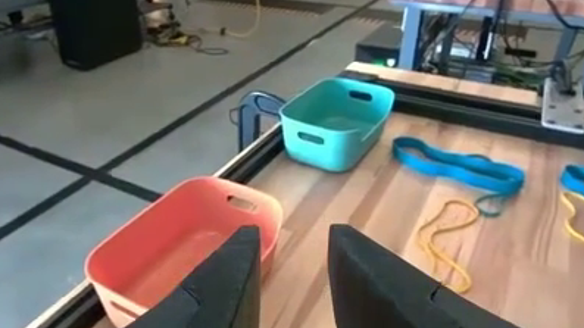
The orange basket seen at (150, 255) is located 32.2 cm from the end effector's fingertips.
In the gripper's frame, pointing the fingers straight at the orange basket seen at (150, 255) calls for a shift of 10.2 cm to the left and 15.7 cm down.
